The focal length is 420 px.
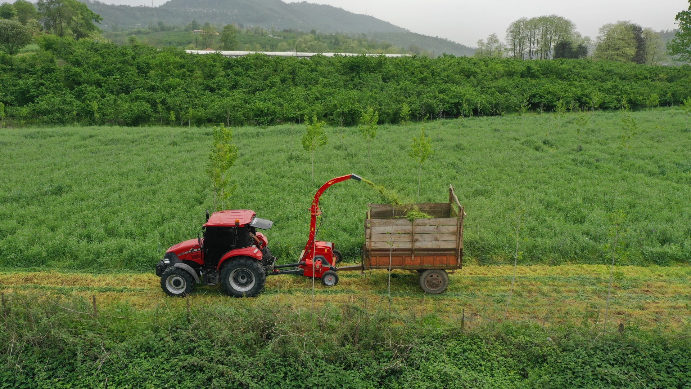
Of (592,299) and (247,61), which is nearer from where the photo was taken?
(592,299)

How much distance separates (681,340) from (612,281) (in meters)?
3.73

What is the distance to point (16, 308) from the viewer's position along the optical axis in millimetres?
8781

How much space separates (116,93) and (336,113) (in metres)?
21.3

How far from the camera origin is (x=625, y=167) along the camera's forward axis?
2145 centimetres

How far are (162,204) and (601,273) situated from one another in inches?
603

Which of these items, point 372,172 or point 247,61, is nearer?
point 372,172

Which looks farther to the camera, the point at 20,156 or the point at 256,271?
the point at 20,156

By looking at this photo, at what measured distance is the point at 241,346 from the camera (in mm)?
8188

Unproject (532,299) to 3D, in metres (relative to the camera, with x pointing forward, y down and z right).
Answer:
(10.48, 2.61, 4.65)

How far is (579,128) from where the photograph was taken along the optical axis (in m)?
29.1

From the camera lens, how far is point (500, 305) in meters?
10.1

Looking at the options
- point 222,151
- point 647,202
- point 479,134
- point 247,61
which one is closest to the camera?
point 222,151

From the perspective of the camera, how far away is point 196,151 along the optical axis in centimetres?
2548

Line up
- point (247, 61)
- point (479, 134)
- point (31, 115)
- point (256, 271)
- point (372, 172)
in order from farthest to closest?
1. point (247, 61)
2. point (31, 115)
3. point (479, 134)
4. point (372, 172)
5. point (256, 271)

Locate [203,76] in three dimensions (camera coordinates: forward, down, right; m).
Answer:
(46.50, -12.97, -15.61)

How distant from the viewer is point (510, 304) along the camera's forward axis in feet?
33.6

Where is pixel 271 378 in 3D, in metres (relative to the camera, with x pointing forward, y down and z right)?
(7.52, 3.28, -1.32)

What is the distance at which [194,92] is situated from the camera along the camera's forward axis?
1553 inches

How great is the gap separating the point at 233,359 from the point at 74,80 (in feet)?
144

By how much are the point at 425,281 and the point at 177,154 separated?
1897 centimetres

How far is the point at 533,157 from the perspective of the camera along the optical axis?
2350cm

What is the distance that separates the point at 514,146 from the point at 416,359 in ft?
68.3
